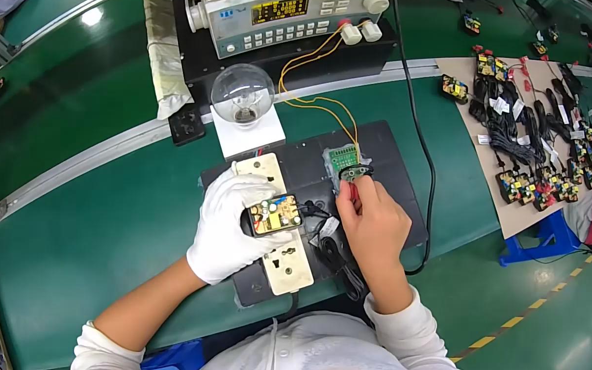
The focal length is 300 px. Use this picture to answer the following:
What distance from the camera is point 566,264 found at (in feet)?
4.24

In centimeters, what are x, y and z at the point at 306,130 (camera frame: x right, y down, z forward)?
(1.4, -7.6, 41.6)

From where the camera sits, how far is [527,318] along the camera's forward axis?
129.0 cm

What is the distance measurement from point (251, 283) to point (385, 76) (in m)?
0.39

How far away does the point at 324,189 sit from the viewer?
40.3 centimetres

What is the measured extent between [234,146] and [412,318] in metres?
0.34

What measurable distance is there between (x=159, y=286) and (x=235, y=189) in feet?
0.51

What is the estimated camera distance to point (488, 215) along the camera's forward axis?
0.44m

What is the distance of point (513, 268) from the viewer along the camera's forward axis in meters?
1.27

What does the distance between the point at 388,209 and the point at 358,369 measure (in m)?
0.18

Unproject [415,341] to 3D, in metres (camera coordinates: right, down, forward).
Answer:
(0.174, 0.221, 0.369)

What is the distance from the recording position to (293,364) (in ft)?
0.87

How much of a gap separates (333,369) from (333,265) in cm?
13.6

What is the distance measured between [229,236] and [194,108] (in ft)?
0.74

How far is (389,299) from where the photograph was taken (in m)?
0.36

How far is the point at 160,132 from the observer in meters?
0.43

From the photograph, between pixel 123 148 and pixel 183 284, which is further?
pixel 123 148

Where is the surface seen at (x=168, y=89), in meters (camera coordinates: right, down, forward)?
(-0.186, -0.145, 0.403)

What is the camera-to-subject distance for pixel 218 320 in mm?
379
